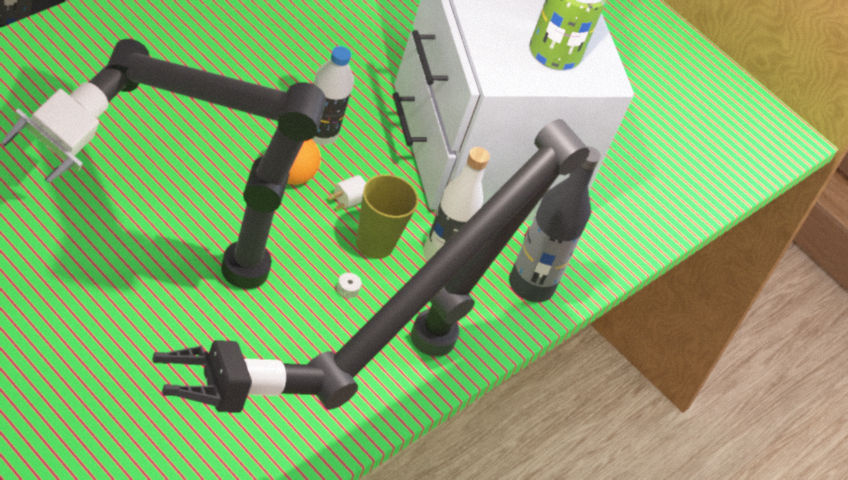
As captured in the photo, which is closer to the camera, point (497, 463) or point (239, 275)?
point (239, 275)

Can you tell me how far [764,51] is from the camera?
3.10 meters

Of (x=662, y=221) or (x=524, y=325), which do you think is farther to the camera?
(x=662, y=221)

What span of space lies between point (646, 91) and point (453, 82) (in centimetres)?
56.1

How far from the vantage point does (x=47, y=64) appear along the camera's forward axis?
2748 mm

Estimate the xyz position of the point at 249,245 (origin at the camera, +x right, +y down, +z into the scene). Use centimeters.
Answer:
(-25.2, 0.8, 249.6)

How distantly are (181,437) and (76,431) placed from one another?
0.14 m

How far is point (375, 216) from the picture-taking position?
8.415 feet

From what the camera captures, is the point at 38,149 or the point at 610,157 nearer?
the point at 38,149

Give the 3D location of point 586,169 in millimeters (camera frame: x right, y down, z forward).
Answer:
(233, -101, 2474)

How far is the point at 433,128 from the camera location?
8.856 feet

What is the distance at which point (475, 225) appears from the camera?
2.30 metres

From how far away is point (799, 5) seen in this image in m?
3.00

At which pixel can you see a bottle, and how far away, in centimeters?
[458,202], 256.0 centimeters

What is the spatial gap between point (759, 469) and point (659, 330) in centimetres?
36.1

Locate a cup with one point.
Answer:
[384, 214]

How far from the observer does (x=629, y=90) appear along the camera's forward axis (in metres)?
2.60

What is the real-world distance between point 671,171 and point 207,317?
87.9 centimetres

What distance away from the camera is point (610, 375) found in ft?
12.12
